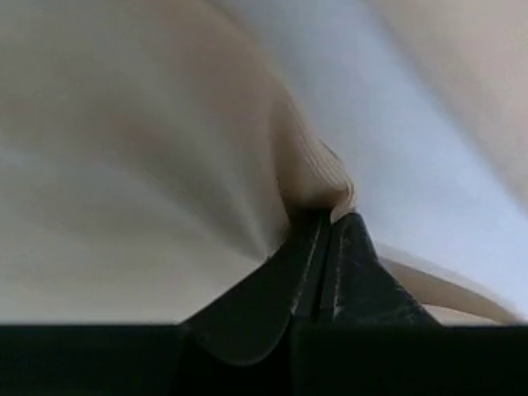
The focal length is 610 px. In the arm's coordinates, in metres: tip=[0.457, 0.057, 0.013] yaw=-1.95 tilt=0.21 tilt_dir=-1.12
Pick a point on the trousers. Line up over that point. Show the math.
Trousers: at (70, 87)
Spot straight below the gripper: (332, 224)
Error right in the picture ~ -0.049 m
Error up in the picture ~ 0.045 m
Picture right, in the arm's axes = (cos(yaw), sin(yaw)) = (cos(-1.95), sin(-1.95)) = (-0.370, -0.929)
Picture up, in the arm's axes = (-sin(yaw), cos(yaw)) = (0.929, -0.370)
Move = error right * picture right + error up * picture up = -0.049 * (-0.370, -0.929) + 0.045 * (0.929, -0.370) = (0.060, 0.029) m
Target = tip + move = (0.457, 0.057) + (0.060, 0.029) = (0.517, 0.086) m
Distance to move = sqrt(0.060**2 + 0.029**2) = 0.067 m
Already lined up (within 0.02 m)? 0.067 >= 0.02, so no
